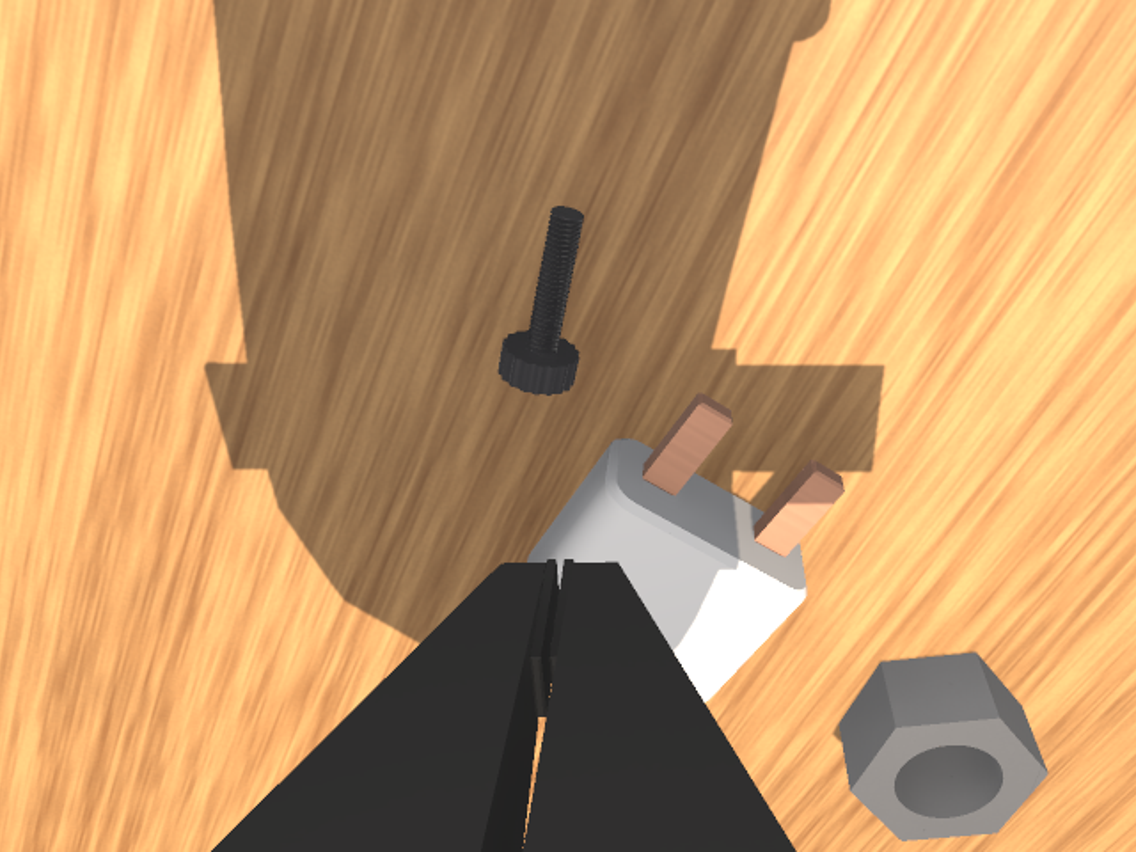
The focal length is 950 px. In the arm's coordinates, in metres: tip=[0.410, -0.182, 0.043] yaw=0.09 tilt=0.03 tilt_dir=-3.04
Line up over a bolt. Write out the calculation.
Bolt: at (542, 345)
Going straight down, the gripper lands at: (609, 337)
Error right in the image ≈ -0.010 m
Error up in the image ≈ 0.003 m
Image right, in the arm's axes = (cos(yaw), sin(yaw)) = (cos(0.09), sin(0.09)) = (0.996, 0.090)
Image up, in the arm's axes = (-sin(yaw), cos(yaw)) = (-0.090, 0.996)
Move = error right * image right + error up * image up = -0.010 * (0.996, 0.090) + 0.003 * (-0.090, 0.996) = (-0.010, 0.002) m
Target = tip + move = (0.410, -0.182) + (-0.010, 0.002) = (0.400, -0.180) m
Distance to move = sqrt((-0.010)^2 + 0.002^2) = 0.010 m
Lined up already (within 0.02 m)? 0.010 < 0.02, so yes
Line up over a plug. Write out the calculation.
Plug: at (694, 542)
Going straight down, the gripper lands at: (609, 337)
Error right in the image ≈ 0.014 m
Error up in the image ≈ -0.025 m
Image right, in the arm's axes = (cos(yaw), sin(yaw)) = (cos(0.09), sin(0.09)) = (0.996, 0.090)
Image up, in the arm's axes = (-sin(yaw), cos(yaw)) = (-0.090, 0.996)
Move = error right * image right + error up * image up = 0.014 * (0.996, 0.090) + (-0.025) * (-0.090, 0.996) = (0.016, -0.024) m
Target = tip + move = (0.410, -0.182) + (0.016, -0.024) = (0.426, -0.206) m
Distance to move = sqrt(0.016^2 + (-0.024)^2) = 0.029 m
Lined up already (within 0.02 m)? 0.029 >= 0.02, so no
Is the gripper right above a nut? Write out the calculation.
Nut: at (946, 776)
Going straight down, the gripper lands at: (609, 337)
Error right in the image ≈ 0.065 m
Error up in the image ≈ -0.093 m
Image right, in the arm's axes = (cos(yaw), sin(yaw)) = (cos(0.09), sin(0.09)) = (0.996, 0.090)
Image up, in the arm's axes = (-sin(yaw), cos(yaw)) = (-0.090, 0.996)
Move = error right * image right + error up * image up = 0.065 * (0.996, 0.090) + (-0.093) * (-0.090, 0.996) = (0.073, -0.087) m
Target = tip + move = (0.410, -0.182) + (0.073, -0.087) = (0.483, -0.269) m
Distance to move = sqrt(0.073^2 + (-0.087)^2) = 0.114 m
Lined up (within 0.02 m)? 0.114 >= 0.02, so no
